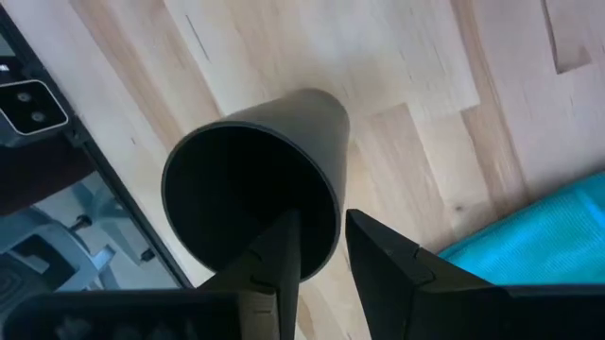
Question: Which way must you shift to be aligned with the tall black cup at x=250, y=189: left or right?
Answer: left

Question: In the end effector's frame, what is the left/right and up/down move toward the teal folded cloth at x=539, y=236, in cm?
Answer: right: 15.6 and down: 6.2

